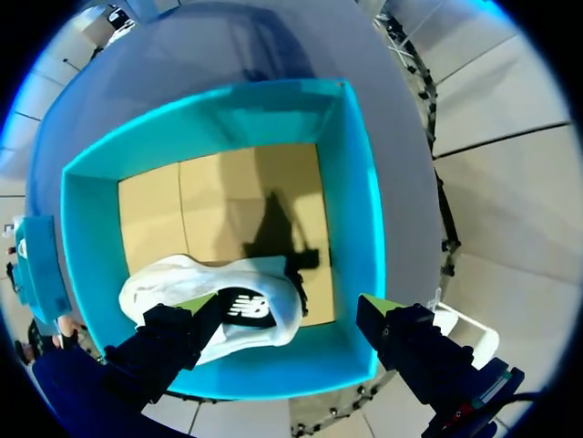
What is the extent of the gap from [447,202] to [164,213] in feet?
5.403

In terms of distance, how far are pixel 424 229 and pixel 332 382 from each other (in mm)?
295

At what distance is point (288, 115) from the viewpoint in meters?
0.183

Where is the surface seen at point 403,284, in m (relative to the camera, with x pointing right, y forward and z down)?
(0.206, 0.295, 0.111)

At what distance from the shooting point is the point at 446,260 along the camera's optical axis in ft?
3.724

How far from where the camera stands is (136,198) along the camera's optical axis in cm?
25.1

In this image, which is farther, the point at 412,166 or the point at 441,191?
the point at 441,191

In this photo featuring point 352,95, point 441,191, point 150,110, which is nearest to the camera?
point 352,95

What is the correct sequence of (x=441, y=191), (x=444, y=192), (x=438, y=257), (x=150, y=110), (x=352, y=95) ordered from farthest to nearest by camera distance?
(x=441, y=191) → (x=444, y=192) → (x=438, y=257) → (x=150, y=110) → (x=352, y=95)

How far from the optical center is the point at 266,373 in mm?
181

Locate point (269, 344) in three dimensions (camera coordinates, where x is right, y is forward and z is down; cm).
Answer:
(-2.3, 17.9, 13.1)

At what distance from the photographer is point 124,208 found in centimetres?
25.0

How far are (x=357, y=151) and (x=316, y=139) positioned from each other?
0.128 metres

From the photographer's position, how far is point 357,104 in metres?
0.132

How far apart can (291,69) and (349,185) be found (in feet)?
0.840

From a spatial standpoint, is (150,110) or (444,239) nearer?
(150,110)

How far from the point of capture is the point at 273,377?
0.174m

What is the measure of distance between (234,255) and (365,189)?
0.660 ft

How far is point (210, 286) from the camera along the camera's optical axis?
0.571 ft

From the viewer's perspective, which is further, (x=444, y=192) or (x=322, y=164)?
(x=444, y=192)

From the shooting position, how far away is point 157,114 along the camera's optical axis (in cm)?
12.2

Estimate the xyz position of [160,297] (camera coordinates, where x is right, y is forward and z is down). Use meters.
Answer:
(-0.148, 0.173, 0.085)

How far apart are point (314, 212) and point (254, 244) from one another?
96mm
